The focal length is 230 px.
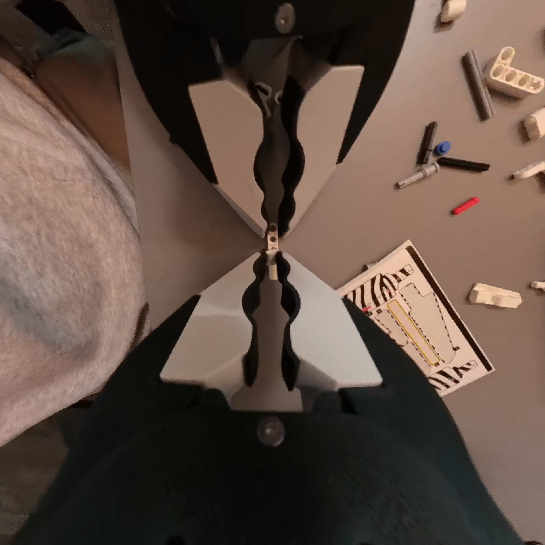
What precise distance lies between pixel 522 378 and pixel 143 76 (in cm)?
32.2

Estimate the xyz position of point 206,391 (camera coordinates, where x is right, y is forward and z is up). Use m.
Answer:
(-0.018, 0.060, -0.031)

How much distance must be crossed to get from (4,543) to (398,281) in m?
3.193

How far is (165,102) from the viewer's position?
0.259 feet

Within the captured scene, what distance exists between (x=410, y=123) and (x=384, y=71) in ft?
0.253

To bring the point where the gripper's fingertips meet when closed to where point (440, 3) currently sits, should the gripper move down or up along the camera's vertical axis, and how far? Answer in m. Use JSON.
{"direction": "up", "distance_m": 0.136}

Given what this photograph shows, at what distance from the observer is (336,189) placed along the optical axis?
16.1 cm

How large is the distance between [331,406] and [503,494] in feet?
1.151

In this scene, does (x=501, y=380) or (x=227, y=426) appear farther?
(x=501, y=380)

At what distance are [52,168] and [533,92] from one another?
0.322 meters

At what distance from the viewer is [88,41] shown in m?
0.226

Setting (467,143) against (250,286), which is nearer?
(250,286)

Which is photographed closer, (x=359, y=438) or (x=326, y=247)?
(x=359, y=438)

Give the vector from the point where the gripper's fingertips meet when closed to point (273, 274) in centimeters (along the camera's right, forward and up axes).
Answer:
(0.1, 2.1, -1.6)

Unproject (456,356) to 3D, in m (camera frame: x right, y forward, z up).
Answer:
(0.156, 0.193, -0.071)

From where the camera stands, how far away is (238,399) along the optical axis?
0.732 ft

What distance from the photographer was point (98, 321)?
8.18 inches

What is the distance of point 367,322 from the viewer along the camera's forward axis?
0.271 ft

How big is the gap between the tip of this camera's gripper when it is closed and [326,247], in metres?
0.046

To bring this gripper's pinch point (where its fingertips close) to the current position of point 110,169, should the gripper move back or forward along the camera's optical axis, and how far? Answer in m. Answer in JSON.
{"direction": "forward", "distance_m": 0.049}

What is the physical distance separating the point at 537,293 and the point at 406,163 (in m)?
0.144

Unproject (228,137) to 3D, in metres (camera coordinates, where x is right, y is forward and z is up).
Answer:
(-0.018, 0.094, 0.055)

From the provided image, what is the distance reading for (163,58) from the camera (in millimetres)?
70

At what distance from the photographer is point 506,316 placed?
0.593ft

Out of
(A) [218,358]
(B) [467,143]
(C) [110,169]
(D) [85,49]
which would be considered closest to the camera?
(A) [218,358]

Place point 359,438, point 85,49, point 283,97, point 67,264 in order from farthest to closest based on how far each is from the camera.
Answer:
1. point 85,49
2. point 67,264
3. point 283,97
4. point 359,438

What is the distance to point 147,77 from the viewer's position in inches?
2.86
